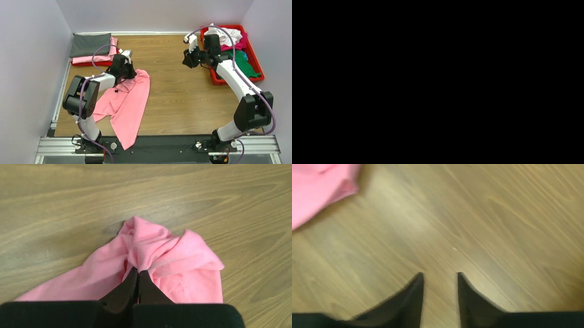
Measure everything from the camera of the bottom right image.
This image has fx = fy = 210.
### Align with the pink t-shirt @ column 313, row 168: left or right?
Left.

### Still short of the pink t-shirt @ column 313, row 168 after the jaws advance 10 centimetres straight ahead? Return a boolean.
True

